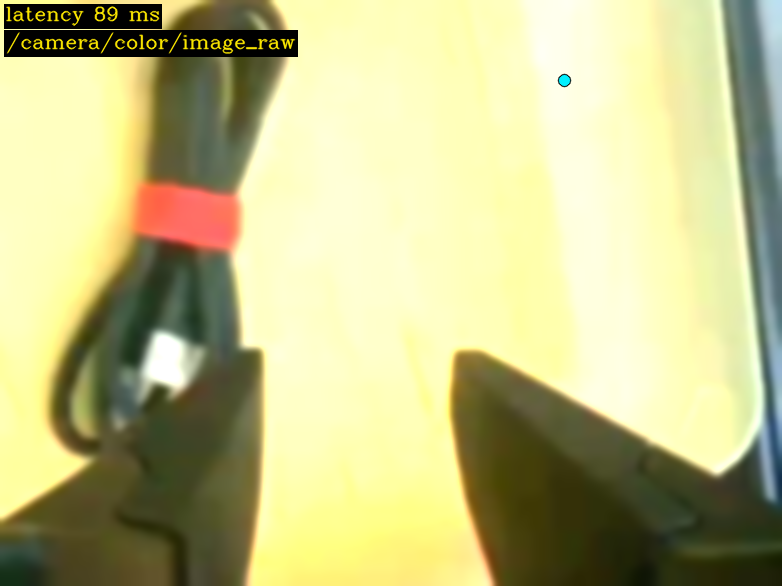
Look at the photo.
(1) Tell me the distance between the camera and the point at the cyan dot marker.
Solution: Approx. 268 millimetres
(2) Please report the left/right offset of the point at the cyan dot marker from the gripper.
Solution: Right by 88 millimetres
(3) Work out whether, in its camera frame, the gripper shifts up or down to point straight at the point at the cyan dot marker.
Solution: Up
